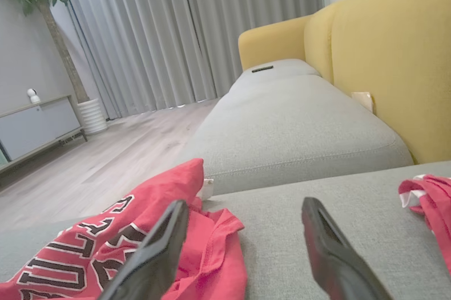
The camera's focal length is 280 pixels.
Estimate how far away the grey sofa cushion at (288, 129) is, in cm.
71.9
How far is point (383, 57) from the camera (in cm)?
72.2
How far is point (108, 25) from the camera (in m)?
3.418
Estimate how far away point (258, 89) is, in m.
1.224
